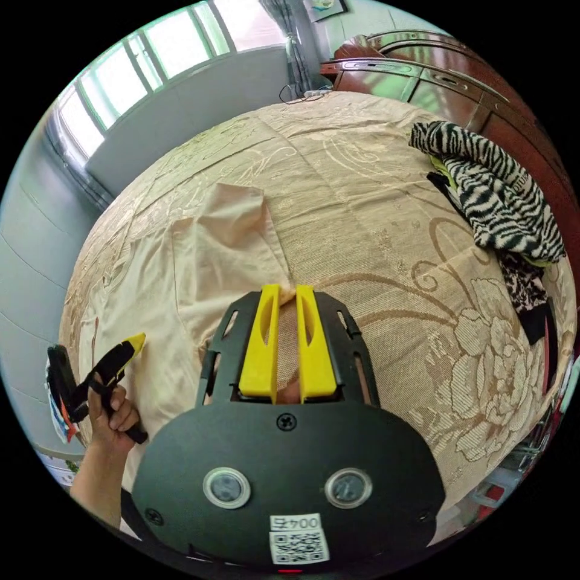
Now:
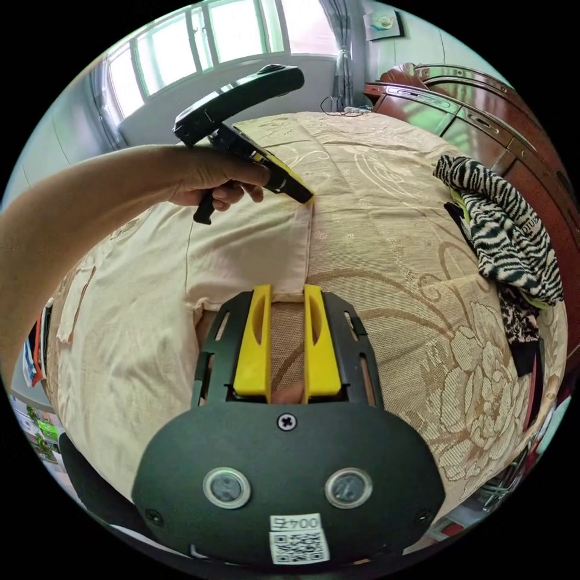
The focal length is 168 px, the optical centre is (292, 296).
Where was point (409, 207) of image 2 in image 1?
[390, 188]
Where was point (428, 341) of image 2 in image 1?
[429, 335]
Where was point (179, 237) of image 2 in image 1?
[166, 275]
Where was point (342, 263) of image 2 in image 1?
[328, 271]
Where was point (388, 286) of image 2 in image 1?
[380, 285]
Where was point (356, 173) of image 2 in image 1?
[328, 162]
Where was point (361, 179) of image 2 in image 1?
[334, 168]
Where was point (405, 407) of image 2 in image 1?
[414, 404]
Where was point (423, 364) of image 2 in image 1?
[427, 359]
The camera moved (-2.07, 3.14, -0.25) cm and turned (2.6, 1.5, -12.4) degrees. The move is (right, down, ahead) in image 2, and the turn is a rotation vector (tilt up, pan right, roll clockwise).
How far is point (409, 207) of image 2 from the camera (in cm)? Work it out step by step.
In image 1: (390, 188)
Lens distortion: too large to triangulate
Estimated depth ≈ 26.8 cm
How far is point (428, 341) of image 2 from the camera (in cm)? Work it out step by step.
In image 1: (429, 335)
Lens distortion: too large to triangulate
Estimated depth ≈ 15.9 cm
